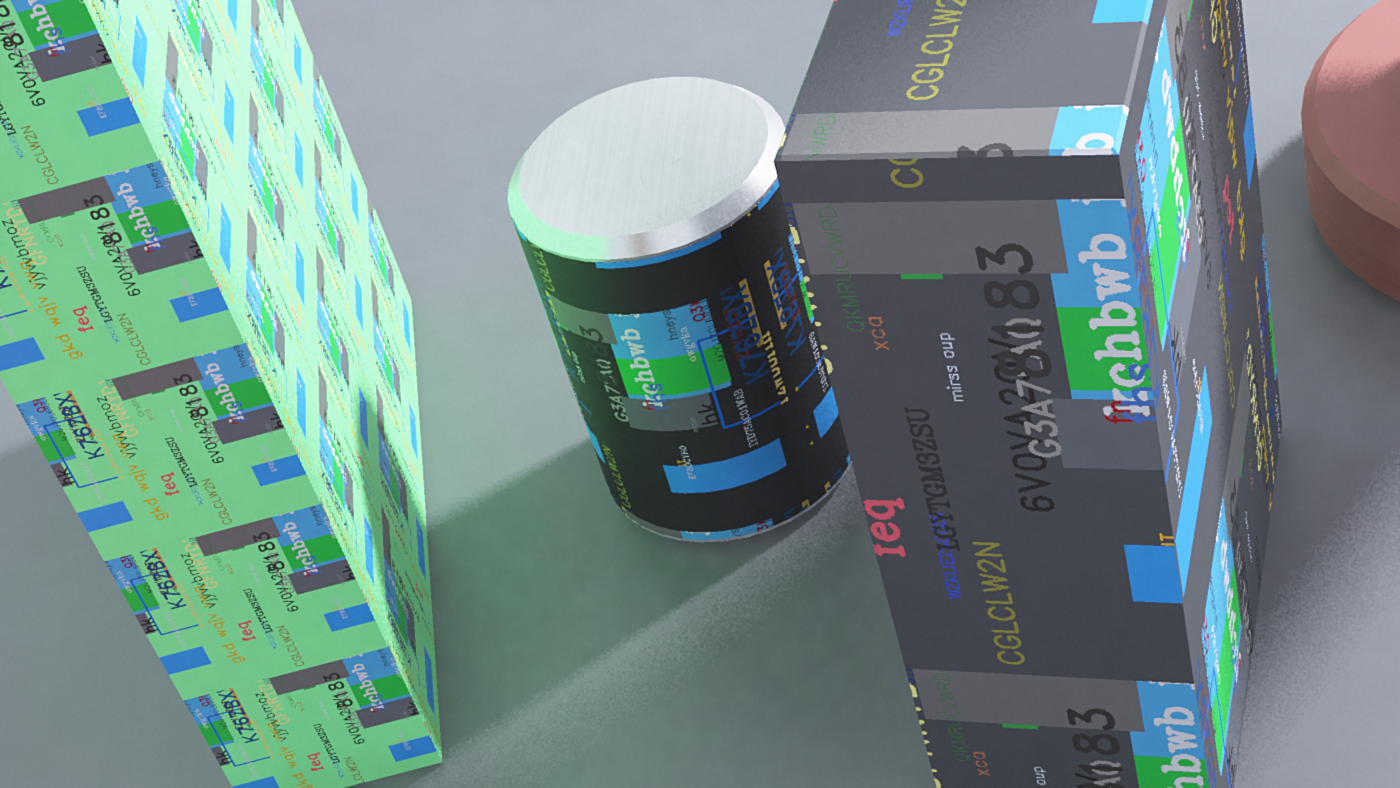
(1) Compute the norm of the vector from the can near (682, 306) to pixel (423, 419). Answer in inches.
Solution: 6.1 in
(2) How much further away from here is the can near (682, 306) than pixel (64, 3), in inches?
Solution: 5.2 in
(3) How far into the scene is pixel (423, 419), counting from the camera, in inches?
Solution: 29.0 in
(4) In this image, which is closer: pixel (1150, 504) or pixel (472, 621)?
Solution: pixel (1150, 504)
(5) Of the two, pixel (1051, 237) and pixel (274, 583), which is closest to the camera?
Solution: pixel (1051, 237)
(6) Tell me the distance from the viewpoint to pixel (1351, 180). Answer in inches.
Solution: 26.2 in
